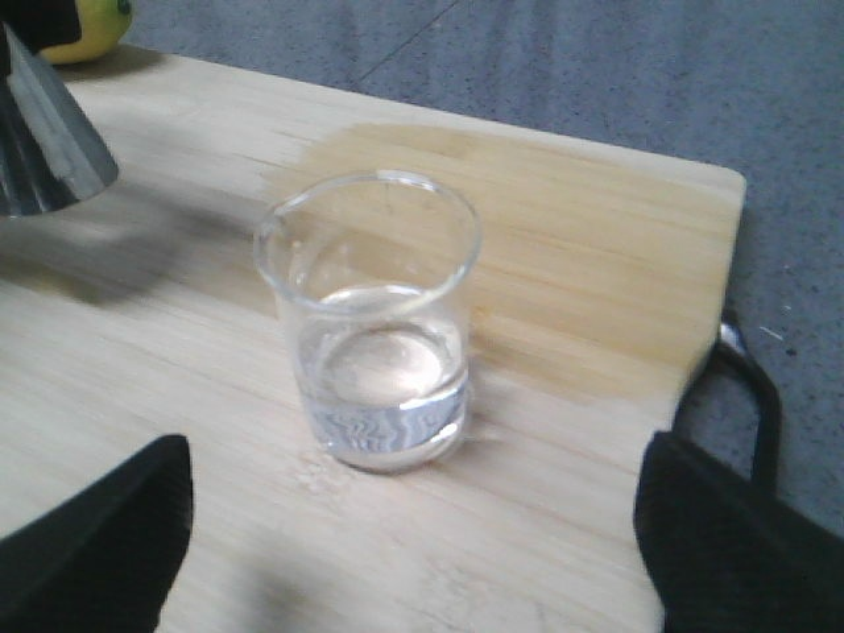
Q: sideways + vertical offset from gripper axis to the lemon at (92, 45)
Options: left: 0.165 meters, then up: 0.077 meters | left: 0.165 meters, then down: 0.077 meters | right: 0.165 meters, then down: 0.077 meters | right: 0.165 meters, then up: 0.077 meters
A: left: 0.165 meters, then up: 0.077 meters
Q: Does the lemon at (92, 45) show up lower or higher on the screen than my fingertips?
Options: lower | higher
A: higher
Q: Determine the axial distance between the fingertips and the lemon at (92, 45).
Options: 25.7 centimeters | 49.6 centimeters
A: 25.7 centimeters
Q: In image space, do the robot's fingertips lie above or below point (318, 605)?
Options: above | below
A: above
